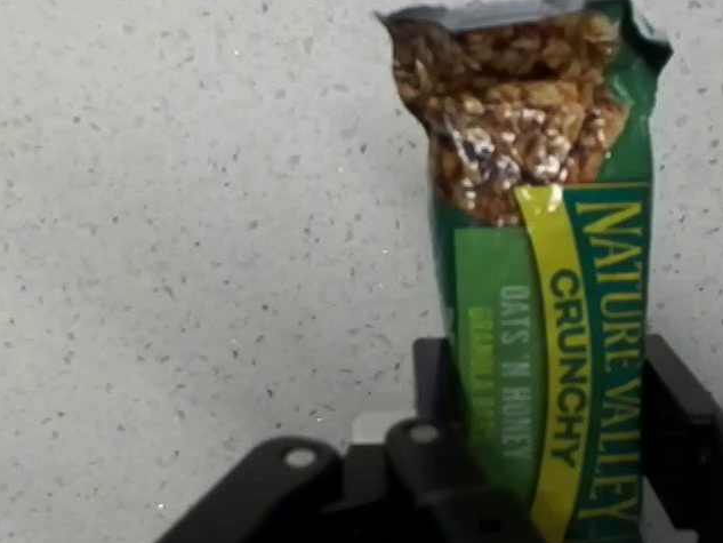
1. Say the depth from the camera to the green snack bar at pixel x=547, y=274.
6 in from the camera.
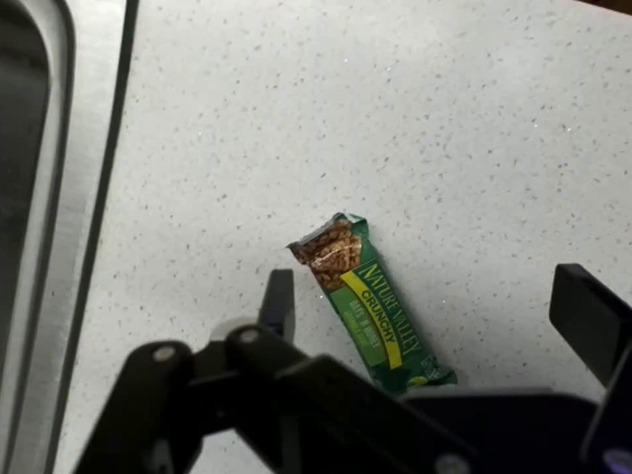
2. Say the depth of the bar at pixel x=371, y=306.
11 in from the camera.
